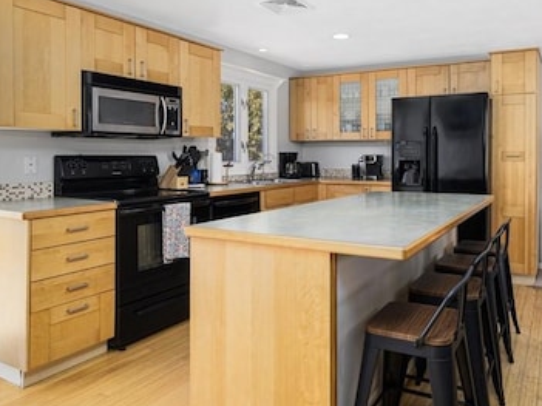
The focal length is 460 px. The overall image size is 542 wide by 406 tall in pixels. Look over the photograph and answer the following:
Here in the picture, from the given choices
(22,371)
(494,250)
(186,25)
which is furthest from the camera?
(186,25)

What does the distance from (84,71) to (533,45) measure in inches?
150

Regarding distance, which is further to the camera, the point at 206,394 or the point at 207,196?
the point at 207,196

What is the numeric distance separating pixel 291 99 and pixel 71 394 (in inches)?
156

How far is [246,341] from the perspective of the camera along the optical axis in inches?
69.6

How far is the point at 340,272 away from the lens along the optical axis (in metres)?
1.61

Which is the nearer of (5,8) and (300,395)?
(300,395)

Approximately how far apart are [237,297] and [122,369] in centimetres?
145

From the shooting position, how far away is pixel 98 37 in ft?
10.6

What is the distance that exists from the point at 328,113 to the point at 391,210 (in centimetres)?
331

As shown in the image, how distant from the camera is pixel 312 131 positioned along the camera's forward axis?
5490 mm

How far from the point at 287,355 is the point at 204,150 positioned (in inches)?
122

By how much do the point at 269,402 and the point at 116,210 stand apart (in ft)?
5.78

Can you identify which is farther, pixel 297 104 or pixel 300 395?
pixel 297 104

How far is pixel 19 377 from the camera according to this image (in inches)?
110

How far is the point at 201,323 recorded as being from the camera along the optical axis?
1.90 meters

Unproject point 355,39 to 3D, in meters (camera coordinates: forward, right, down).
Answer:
(4.09, 0.80, -1.53)

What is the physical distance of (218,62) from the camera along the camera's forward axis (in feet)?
13.6

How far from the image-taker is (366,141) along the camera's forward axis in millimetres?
5260

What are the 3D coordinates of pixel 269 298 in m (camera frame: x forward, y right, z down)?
(1.68, 0.01, 0.34)

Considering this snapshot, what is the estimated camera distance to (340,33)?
3.92m

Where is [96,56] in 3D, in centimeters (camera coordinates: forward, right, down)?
(325, -112, -99)

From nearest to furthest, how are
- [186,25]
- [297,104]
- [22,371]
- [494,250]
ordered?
[494,250]
[22,371]
[186,25]
[297,104]
